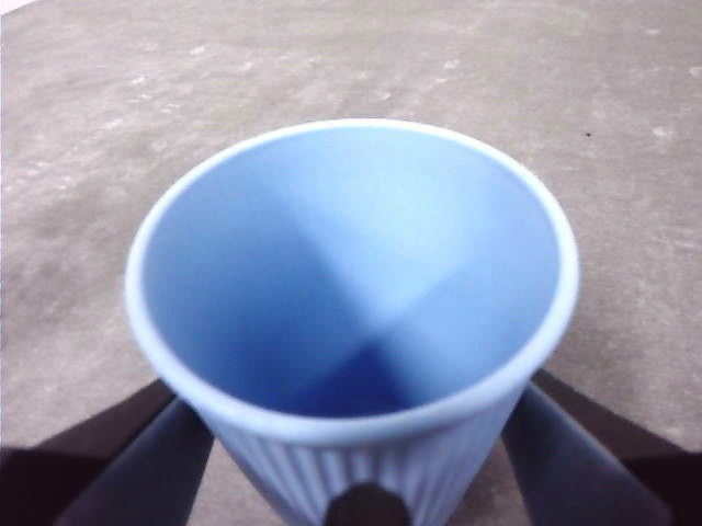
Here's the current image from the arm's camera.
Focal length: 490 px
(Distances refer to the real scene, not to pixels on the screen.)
straight-line distance the spot at column 158, row 387 to the spot at column 372, row 475 = 0.05 metres.
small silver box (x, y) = Not in view.
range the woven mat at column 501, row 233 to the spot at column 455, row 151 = Woven mat not found.
line length the spot at column 230, row 305 to the spot at column 140, row 129 = 0.32 metres.
the blue ribbed cup at column 351, row 275 depth estimate = 0.13 metres.
